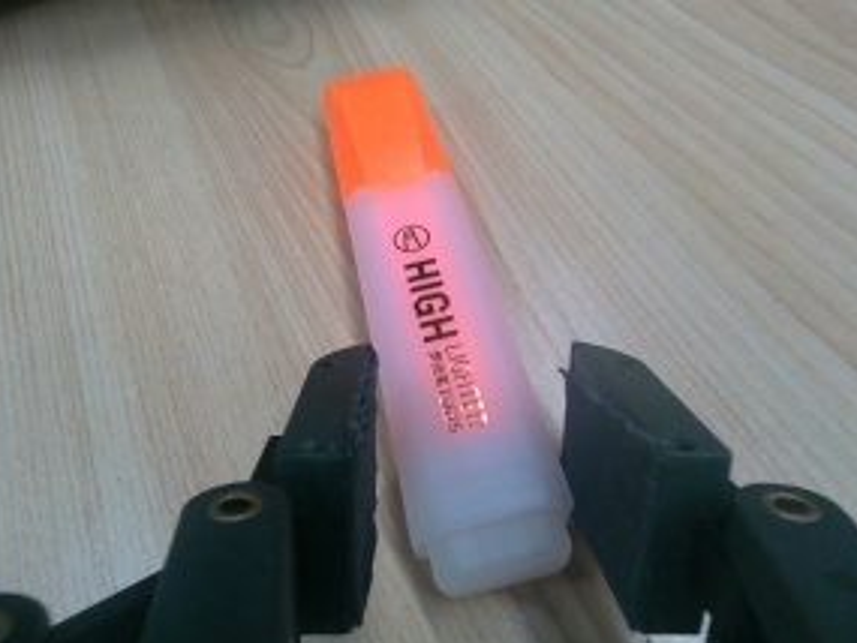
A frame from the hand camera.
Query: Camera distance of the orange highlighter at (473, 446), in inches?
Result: Approx. 4.1 in.
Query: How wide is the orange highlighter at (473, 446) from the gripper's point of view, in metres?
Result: Approx. 0.024 m.
